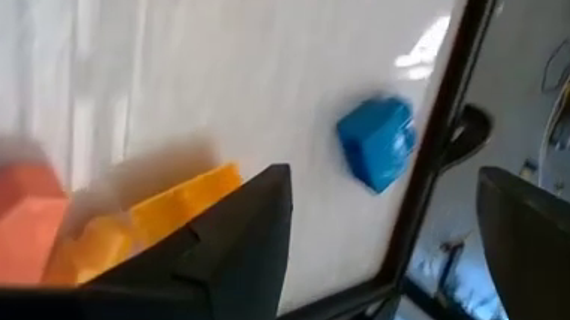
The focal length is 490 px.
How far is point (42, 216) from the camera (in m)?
0.222
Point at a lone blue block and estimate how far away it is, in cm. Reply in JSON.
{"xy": [374, 144], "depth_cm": 36.8}
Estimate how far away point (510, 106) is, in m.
2.546
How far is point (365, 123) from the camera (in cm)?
37.2
